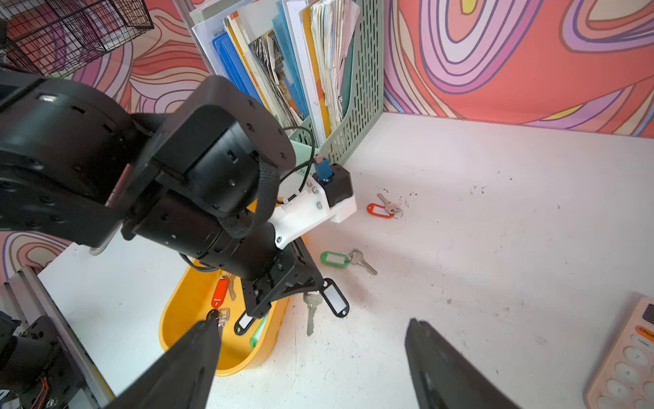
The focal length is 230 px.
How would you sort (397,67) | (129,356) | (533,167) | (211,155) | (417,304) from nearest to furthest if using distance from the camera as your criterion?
(211,155)
(417,304)
(129,356)
(533,167)
(397,67)

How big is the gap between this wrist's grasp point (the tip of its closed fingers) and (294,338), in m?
0.266

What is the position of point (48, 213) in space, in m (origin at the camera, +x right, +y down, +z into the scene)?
(-0.145, 0.005, 0.124)

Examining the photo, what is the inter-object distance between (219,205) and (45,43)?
2.146 ft

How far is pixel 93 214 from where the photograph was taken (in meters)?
0.134

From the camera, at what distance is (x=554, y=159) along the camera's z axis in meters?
0.400

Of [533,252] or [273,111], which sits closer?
[533,252]

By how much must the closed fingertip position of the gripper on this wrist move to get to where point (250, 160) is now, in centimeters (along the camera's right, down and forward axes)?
(-4.1, -7.6, 4.8)

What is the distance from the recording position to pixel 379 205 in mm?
423

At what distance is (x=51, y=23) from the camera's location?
0.465 meters

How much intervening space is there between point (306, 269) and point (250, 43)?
397 millimetres

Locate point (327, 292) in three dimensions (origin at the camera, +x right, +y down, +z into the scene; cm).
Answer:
(1.5, 10.4, 28.8)

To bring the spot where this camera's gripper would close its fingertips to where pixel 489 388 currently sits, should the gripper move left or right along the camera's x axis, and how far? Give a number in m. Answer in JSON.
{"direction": "right", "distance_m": 0.045}

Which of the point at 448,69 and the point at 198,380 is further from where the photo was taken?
the point at 448,69

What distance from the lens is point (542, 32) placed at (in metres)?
0.377

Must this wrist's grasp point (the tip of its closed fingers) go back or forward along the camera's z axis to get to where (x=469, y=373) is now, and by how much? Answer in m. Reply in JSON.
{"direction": "back", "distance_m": 0.030}

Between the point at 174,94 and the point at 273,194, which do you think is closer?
the point at 273,194

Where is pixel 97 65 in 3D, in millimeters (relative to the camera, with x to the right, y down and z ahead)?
(-533, -316, 558)

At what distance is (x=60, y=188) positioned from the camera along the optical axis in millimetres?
123

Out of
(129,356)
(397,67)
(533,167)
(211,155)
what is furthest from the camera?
(397,67)

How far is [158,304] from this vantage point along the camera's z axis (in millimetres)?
408

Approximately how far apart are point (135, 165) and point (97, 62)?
652 mm

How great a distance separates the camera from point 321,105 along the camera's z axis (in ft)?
1.395

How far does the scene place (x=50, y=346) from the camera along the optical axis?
1.239ft

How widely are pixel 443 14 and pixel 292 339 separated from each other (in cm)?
58.3

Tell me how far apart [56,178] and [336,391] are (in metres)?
0.322

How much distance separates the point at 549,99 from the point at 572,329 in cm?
38.5
